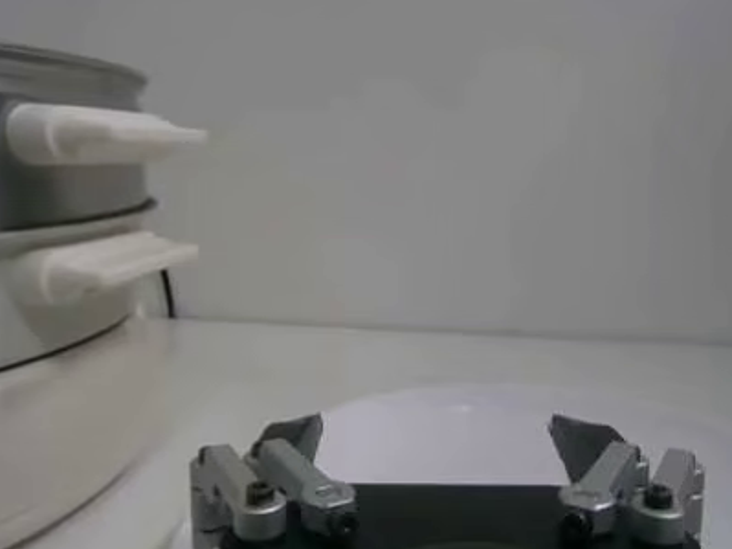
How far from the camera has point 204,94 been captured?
60.6 cm

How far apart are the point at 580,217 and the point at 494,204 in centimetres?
8.4

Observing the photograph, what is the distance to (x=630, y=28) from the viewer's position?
0.520 metres

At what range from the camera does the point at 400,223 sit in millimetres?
600

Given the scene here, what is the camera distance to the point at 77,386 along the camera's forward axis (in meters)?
0.302

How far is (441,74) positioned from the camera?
1.836ft

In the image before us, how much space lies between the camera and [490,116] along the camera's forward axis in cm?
55.9

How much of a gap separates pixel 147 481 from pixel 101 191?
16.1cm

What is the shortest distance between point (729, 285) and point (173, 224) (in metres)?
0.565

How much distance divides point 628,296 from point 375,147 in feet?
0.951

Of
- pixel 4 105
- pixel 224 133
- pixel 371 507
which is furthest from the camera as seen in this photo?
pixel 224 133

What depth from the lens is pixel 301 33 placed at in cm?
57.6

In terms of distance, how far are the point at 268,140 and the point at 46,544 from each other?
412 millimetres

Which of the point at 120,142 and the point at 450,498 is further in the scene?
the point at 120,142

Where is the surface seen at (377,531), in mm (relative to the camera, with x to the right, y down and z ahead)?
(3, 61, 143)

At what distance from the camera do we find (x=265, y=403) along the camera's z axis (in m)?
0.449

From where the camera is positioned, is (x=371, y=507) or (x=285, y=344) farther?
(x=285, y=344)

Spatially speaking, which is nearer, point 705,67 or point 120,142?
point 120,142

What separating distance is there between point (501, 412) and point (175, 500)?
20.0 cm

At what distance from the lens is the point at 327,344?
0.587 metres

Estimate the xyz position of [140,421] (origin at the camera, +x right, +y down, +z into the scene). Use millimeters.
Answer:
(-131, 86, 359)

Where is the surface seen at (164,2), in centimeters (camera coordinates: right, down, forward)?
(-19.3, -26.0, 59.5)

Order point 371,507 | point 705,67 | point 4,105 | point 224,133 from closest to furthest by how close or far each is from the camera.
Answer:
point 371,507, point 4,105, point 705,67, point 224,133
